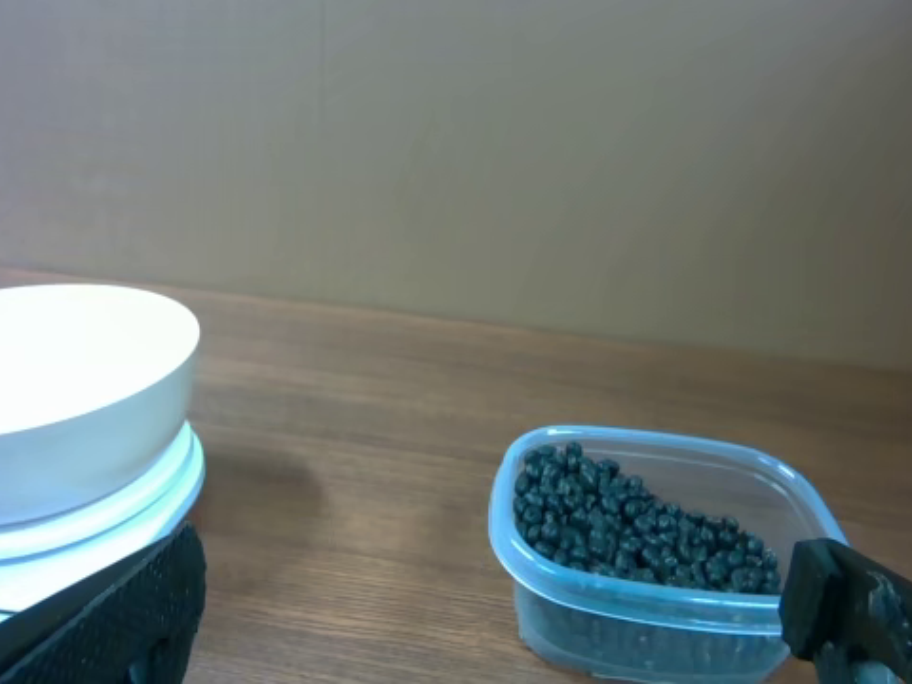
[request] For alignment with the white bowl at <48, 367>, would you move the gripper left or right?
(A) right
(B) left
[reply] B
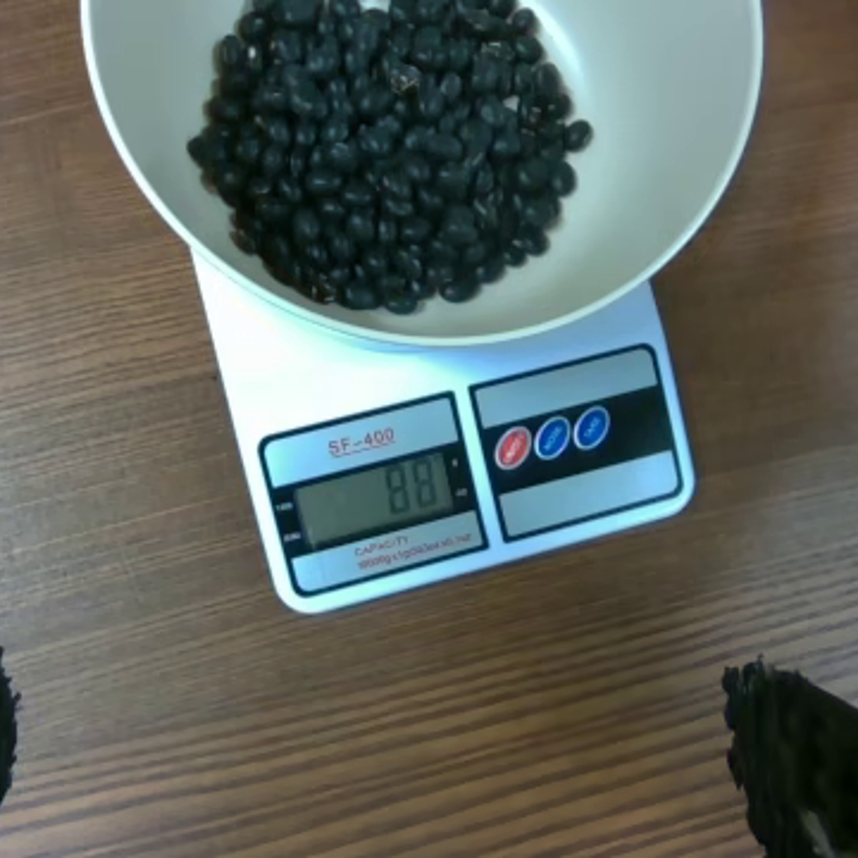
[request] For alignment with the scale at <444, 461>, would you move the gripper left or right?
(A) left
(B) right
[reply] B
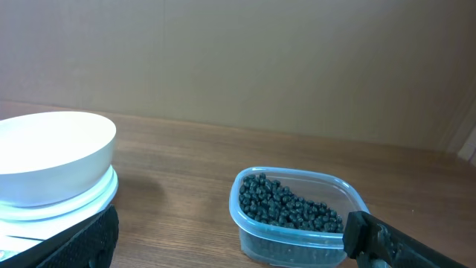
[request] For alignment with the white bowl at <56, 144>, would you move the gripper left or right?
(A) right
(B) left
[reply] B
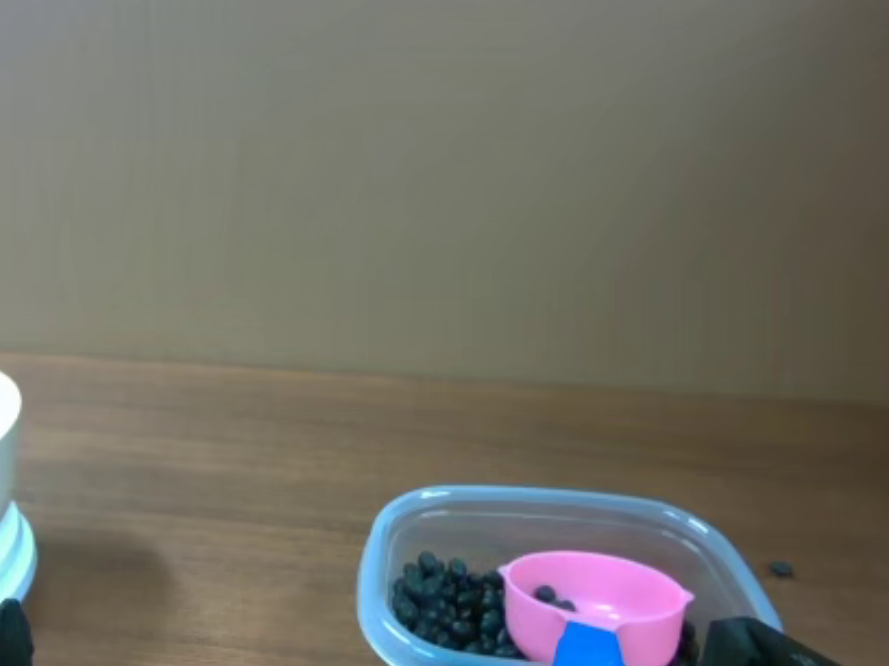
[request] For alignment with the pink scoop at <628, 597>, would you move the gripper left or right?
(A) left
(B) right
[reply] B
